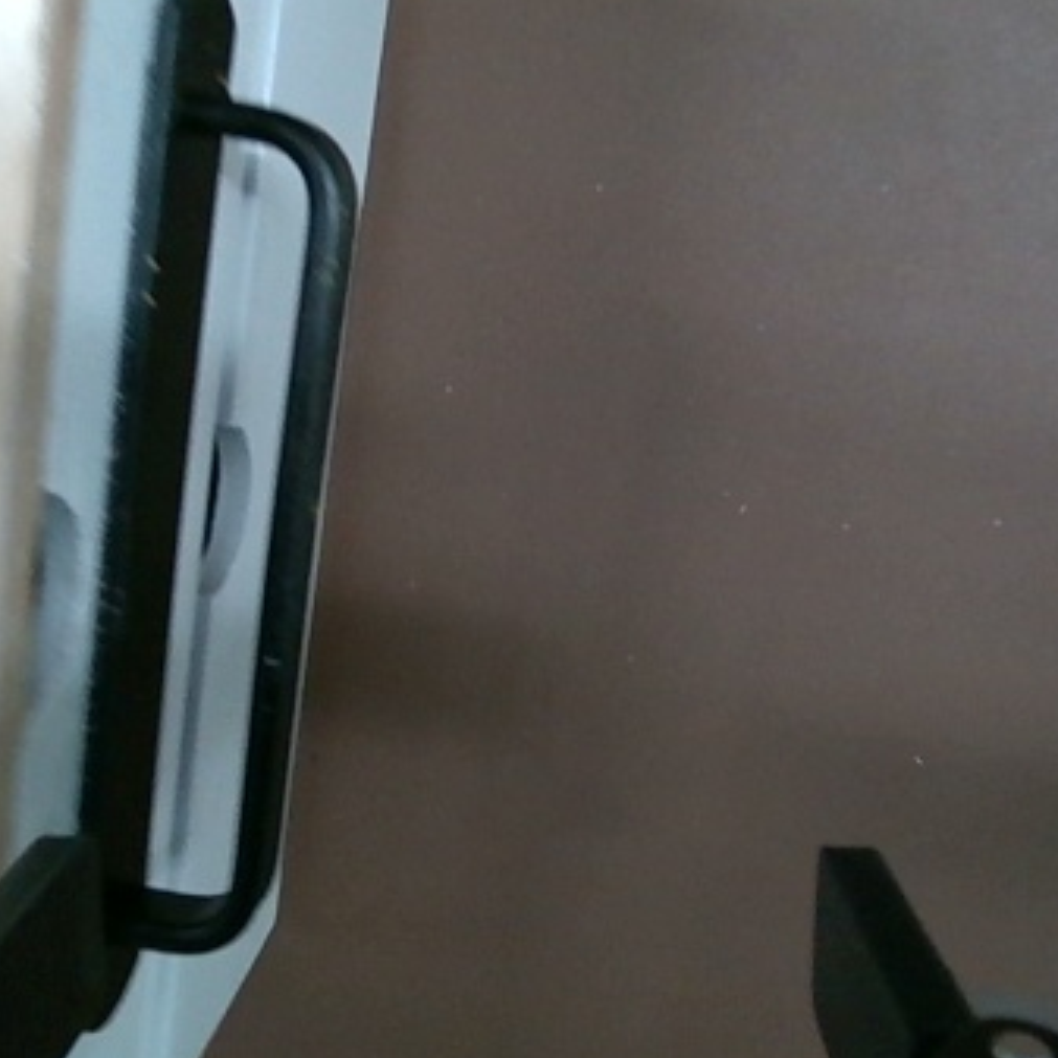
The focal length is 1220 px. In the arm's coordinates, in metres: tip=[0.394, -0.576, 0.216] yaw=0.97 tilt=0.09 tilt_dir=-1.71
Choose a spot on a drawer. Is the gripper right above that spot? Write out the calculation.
Drawer: pixel (196, 475)
Where the gripper would land: (564, 560)
Gap right in the picture ≈ -0.056 m
Gap up in the picture ≈ 0.051 m
Picture right, in the arm's axes = (cos(yaw), sin(yaw)) = (cos(0.97), sin(0.97)) = (0.565, 0.825)
Picture up, in the arm's axes = (-sin(yaw), cos(yaw)) = (-0.825, 0.565)
Move = gap right × picture right + gap up × picture up = -0.056 × (0.565, 0.825) + 0.051 × (-0.825, 0.565) = (-0.074, -0.017) m
Target = tip + move = (0.394, -0.576) + (-0.074, -0.017) = (0.320, -0.593) m
Distance to move = √((-0.074)² + (-0.017)²) = 0.076 m
Lined up (within 0.02 m)? 0.076 ≥ 0.02, so no
